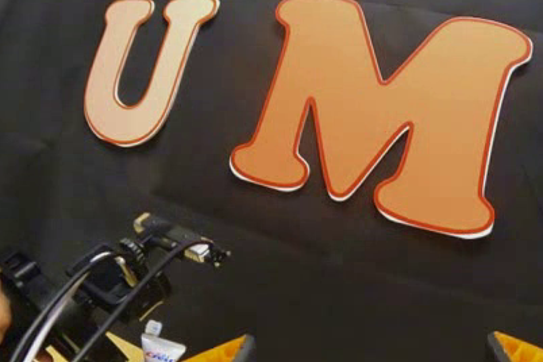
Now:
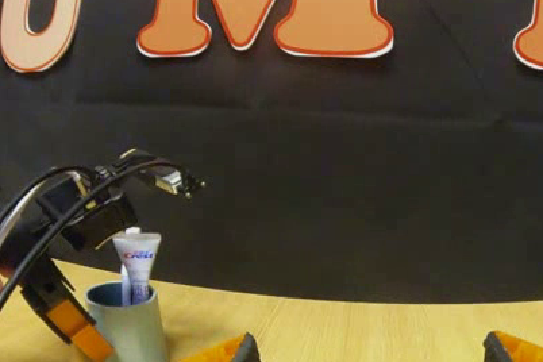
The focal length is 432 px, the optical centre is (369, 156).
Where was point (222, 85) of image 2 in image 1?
[308, 227]
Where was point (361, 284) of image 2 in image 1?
out of view
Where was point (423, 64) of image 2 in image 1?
[514, 248]
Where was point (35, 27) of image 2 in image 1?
[125, 99]
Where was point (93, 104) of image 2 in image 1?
[170, 202]
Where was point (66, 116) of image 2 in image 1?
[138, 201]
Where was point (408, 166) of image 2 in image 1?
[473, 340]
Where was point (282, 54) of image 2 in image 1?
[378, 216]
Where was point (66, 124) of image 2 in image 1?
[136, 208]
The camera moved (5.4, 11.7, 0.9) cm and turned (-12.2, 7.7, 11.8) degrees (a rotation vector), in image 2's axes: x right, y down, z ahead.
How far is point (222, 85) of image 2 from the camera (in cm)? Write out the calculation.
Same point in image 1: (308, 227)
Lens distortion: too large to triangulate
Depth by eye ≈ 54.5 cm
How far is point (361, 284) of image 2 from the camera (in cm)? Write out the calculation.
Same point in image 1: out of view, so can't triangulate
Depth by eye ≈ 59.6 cm
